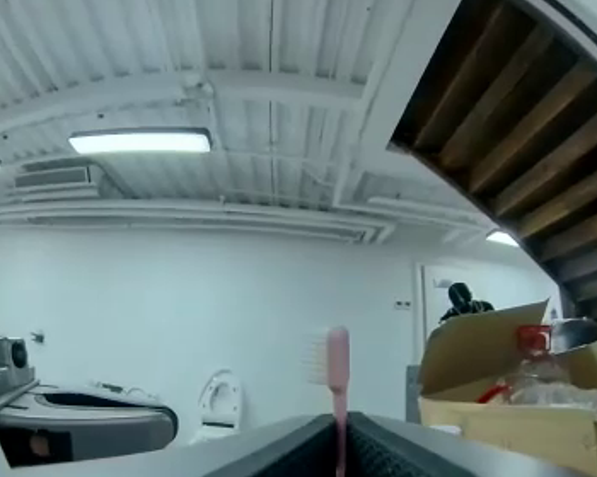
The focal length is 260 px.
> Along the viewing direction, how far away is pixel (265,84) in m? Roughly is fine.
1.6 metres.
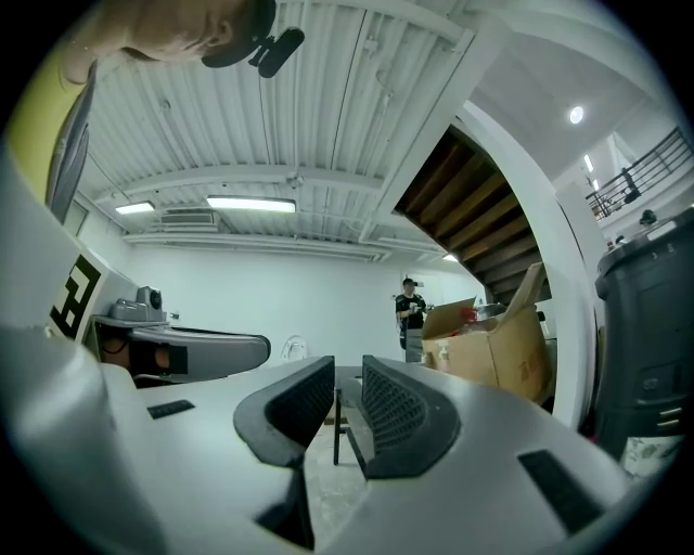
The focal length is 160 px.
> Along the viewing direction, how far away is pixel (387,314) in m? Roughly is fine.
3.0 metres.
